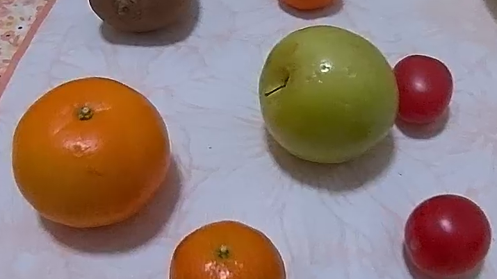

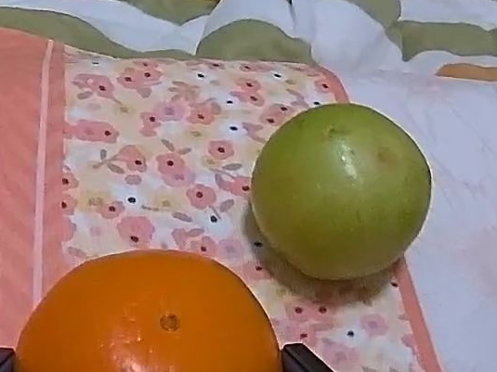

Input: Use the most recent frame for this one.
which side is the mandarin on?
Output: left
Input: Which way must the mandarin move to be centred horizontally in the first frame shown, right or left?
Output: right
